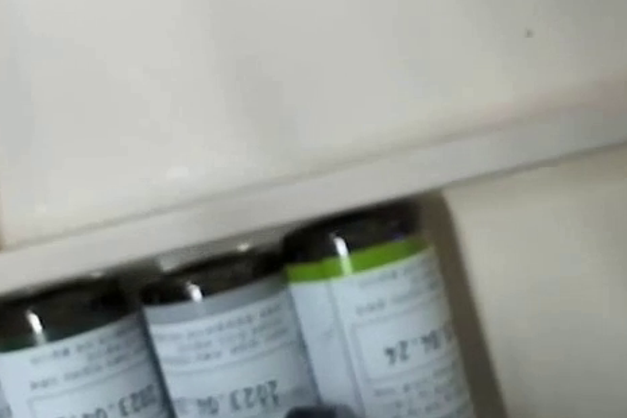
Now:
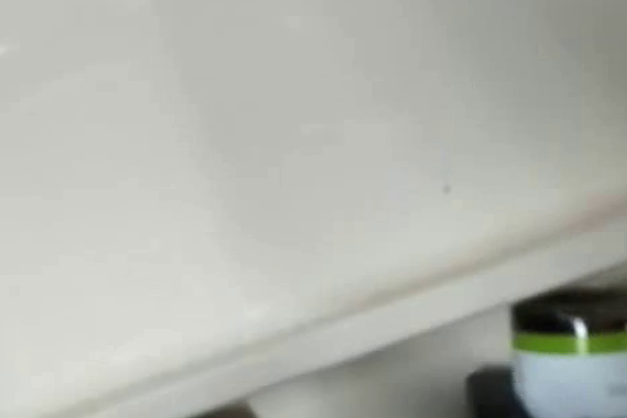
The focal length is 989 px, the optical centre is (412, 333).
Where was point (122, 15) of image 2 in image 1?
out of view
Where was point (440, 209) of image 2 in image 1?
[518, 54]
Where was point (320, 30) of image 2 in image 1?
out of view
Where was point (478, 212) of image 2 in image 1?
[556, 61]
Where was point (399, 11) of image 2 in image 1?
out of view
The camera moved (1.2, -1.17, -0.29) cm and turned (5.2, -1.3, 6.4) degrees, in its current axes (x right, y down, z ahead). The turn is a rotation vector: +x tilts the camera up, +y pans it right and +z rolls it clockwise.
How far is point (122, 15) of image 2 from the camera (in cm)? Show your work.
Match in image 1: out of view, so can't triangulate
Depth ≈ 16.7 cm
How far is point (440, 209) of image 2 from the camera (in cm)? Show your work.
Match in image 1: (518, 54)
Lens distortion: small
Corrected for the turn = (518, 54) rotated by (-5.2, 1.3, -6.4) degrees = (512, 137)
Parallax in x = 512 - 440 = 72 px
Pixels from centre = 512 - 412 = 100 px
Depth = (focal length · move right - pixels from centre · move ahead) / parallax = (989 · 1.2 - 100 · (-0.29)) / 72 = (1186.8 - (-29)) / 72 = 1215.8 / 72 = 16.9 cm
